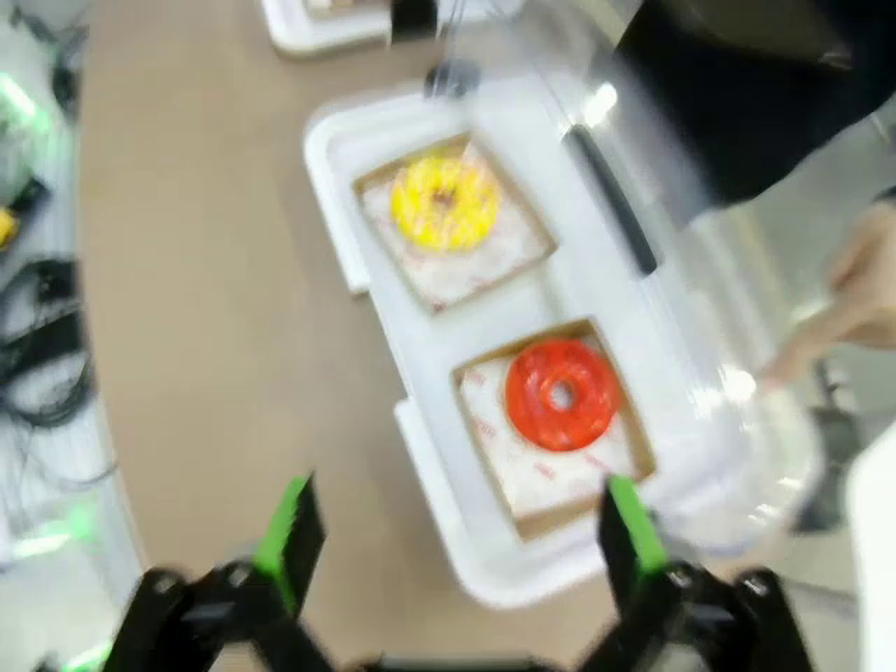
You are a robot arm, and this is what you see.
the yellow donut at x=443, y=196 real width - 4 in
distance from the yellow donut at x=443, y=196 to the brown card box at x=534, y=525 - 11 in
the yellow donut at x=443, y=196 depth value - 17 in
